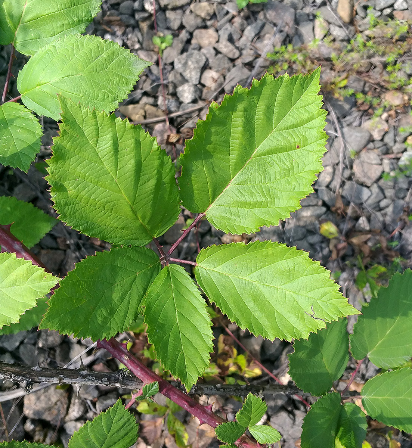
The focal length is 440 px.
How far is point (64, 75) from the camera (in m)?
0.259
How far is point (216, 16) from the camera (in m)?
0.422
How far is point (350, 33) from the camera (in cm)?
43.8
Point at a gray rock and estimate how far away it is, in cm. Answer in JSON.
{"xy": [46, 404], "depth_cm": 34.4}
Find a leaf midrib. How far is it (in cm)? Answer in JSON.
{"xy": [257, 149], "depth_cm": 22.6}
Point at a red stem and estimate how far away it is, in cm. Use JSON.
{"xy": [185, 233], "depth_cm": 23.5}
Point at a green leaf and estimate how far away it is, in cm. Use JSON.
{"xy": [255, 154], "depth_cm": 22.6}
